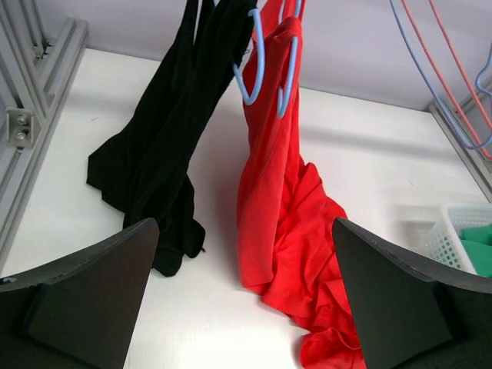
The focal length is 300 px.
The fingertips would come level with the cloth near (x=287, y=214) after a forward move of 0.223 m.
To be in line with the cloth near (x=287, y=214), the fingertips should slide 0.073 m right.
